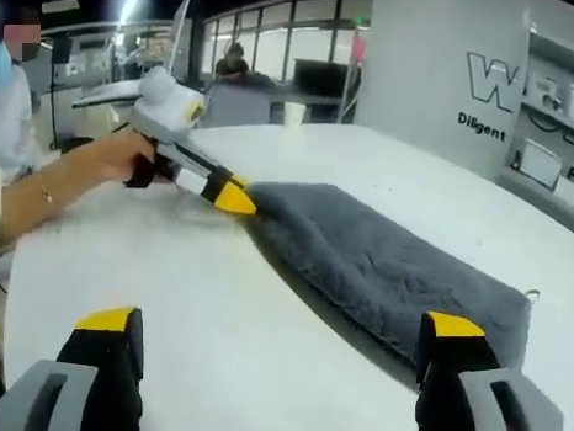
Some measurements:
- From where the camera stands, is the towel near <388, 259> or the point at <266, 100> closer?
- The towel near <388, 259>
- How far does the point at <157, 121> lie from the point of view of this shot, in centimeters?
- 24.2cm
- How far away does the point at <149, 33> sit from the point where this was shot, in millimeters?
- 4146mm
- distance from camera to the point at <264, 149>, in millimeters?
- 600mm
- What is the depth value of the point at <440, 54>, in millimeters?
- 1888mm
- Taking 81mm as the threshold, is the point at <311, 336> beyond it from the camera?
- Yes
